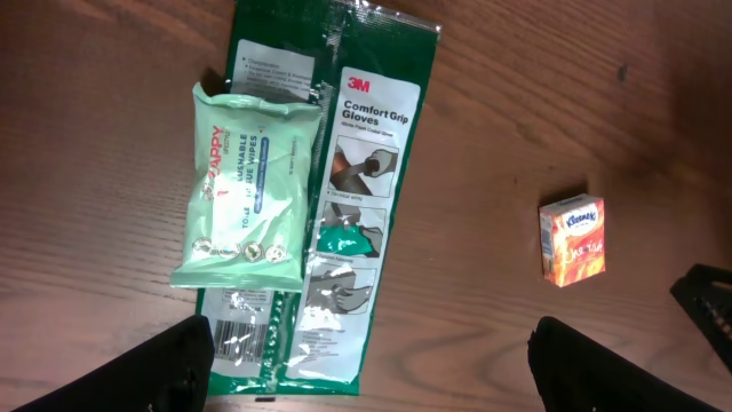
* **depth to the surface at (x=390, y=109):** 26.5 centimetres
* **the surface at (x=355, y=372)/the surface at (x=263, y=144) closer to camera:** the surface at (x=263, y=144)
* **the surface at (x=710, y=104) distance from viewpoint:** 37.5 centimetres
* **the surface at (x=636, y=355) vs the pale green wipes pack at (x=247, y=183) nearer camera:** the pale green wipes pack at (x=247, y=183)
* **the surface at (x=483, y=253) depth value:** 33.6 centimetres
